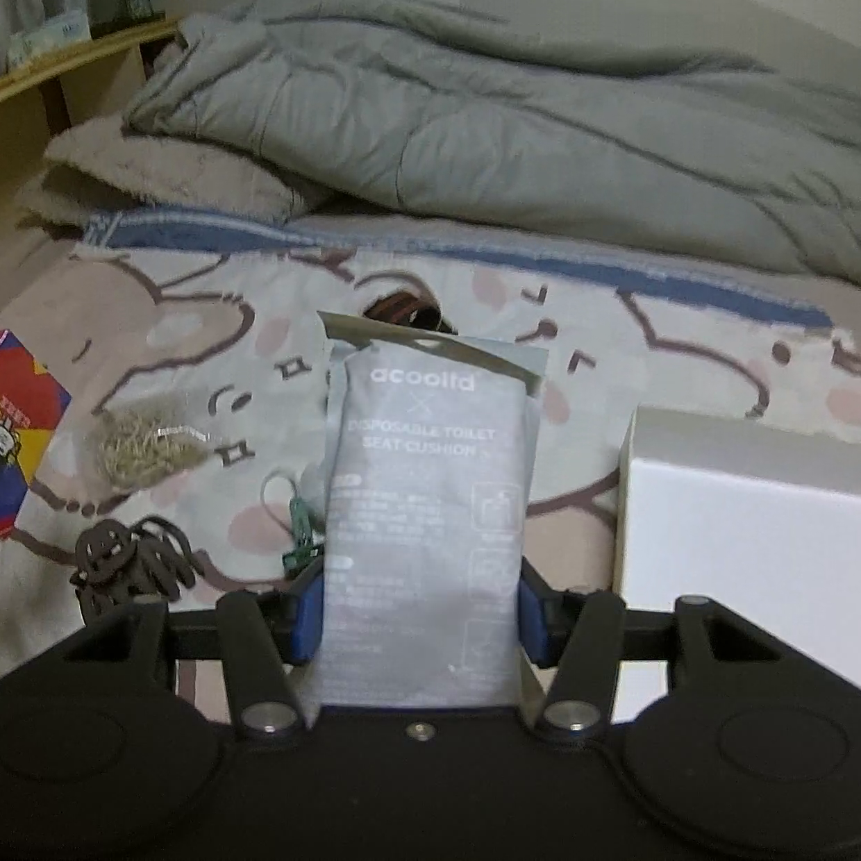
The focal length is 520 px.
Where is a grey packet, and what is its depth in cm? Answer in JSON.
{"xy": [428, 500], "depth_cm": 13.0}
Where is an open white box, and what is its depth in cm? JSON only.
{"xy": [761, 555], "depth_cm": 29.1}
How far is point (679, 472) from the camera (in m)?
0.343
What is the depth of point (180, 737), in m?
0.048
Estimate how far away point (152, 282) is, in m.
0.517
